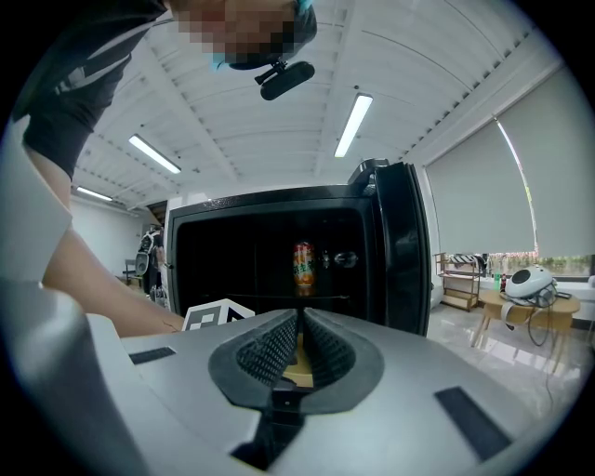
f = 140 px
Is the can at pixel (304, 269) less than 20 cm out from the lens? No
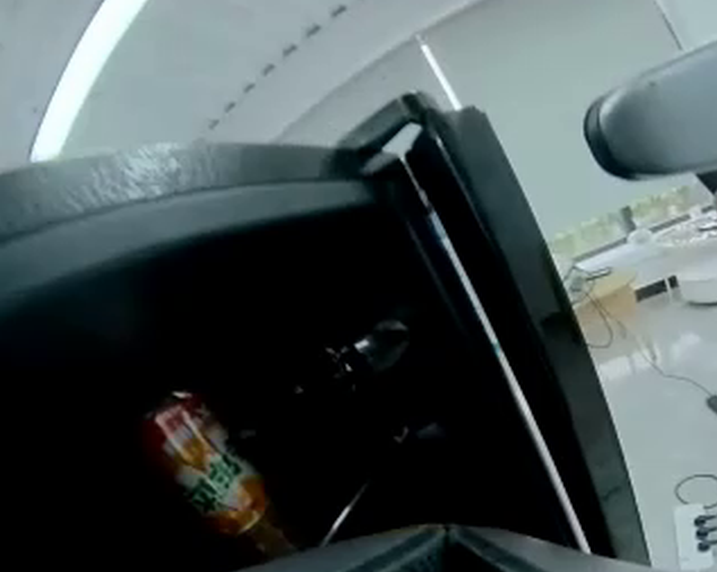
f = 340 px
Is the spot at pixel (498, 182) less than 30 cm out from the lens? Yes
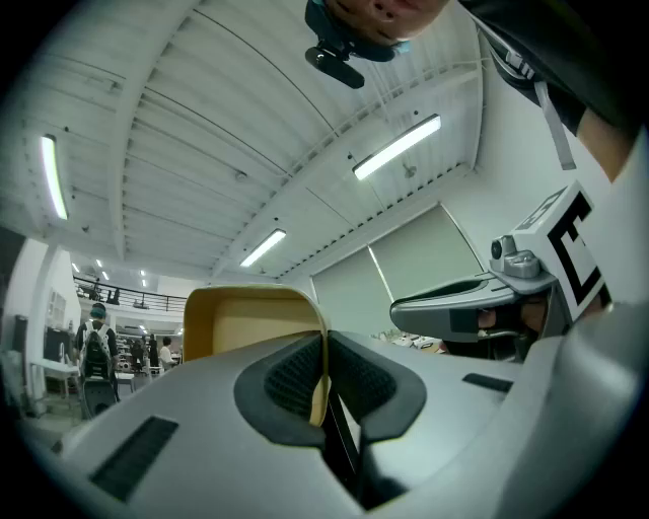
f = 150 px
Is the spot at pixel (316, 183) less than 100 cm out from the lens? No
